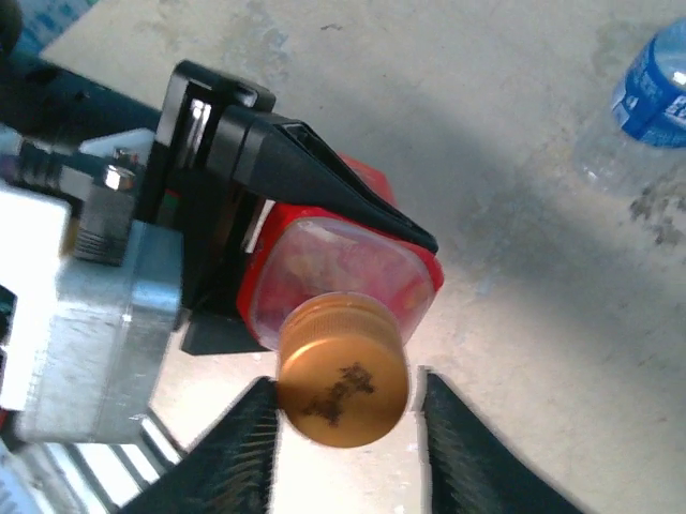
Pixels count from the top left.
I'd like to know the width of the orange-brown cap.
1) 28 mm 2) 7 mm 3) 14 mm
1) 28 mm
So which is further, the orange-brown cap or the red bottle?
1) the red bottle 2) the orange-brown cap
1) the red bottle
